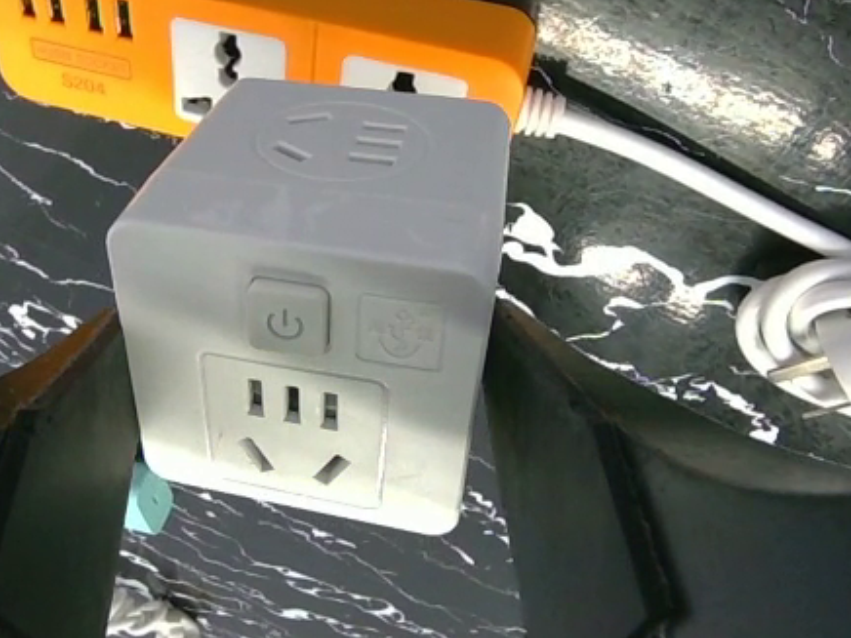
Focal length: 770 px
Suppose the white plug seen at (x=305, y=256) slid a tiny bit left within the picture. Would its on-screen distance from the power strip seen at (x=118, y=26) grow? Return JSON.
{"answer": "no"}
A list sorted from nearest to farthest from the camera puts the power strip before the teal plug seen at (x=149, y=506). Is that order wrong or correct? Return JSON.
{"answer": "correct"}
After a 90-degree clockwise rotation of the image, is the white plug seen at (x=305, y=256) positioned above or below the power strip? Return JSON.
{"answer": "below"}
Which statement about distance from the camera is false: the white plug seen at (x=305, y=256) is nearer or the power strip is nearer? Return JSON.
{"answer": "the power strip is nearer"}
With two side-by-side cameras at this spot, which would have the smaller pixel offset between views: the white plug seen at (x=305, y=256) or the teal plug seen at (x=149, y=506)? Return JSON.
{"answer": "the teal plug"}
